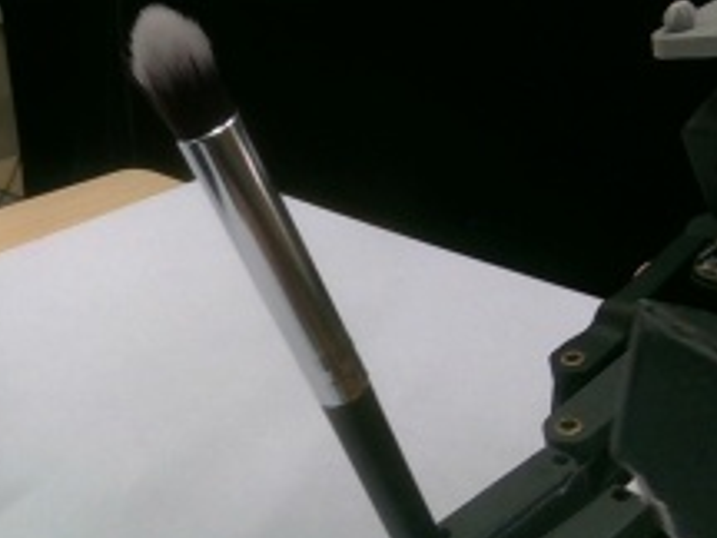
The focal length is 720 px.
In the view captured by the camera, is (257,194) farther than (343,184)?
No

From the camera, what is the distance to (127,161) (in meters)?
1.51

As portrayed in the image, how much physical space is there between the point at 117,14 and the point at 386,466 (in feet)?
4.72

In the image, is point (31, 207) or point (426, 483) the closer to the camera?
point (426, 483)

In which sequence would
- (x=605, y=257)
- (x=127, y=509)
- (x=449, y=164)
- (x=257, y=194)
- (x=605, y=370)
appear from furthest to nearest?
(x=449, y=164) > (x=605, y=257) > (x=127, y=509) > (x=605, y=370) > (x=257, y=194)

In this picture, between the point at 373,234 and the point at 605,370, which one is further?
the point at 373,234

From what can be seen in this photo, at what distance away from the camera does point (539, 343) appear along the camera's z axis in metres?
0.45

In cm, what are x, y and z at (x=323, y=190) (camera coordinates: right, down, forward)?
(-6.4, -13.2, 123.7)

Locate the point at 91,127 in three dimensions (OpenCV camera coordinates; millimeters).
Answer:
(-547, -291, 1415)

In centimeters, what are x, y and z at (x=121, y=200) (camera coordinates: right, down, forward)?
(-20.6, -6.0, 60.3)

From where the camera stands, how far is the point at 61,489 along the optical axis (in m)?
0.28

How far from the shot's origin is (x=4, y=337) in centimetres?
36.5

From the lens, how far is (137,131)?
1.47 m

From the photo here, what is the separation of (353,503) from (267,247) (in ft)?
0.81

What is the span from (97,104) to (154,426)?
122.8 cm

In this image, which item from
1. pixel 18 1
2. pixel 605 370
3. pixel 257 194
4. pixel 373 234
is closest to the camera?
pixel 257 194

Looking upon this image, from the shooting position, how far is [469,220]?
110.7cm

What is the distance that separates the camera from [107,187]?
63.0 cm

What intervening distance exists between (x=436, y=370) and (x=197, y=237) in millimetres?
206

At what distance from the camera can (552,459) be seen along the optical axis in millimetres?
148

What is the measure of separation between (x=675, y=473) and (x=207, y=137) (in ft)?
0.22

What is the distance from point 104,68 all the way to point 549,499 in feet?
4.66

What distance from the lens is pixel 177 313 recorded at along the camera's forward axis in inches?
16.46
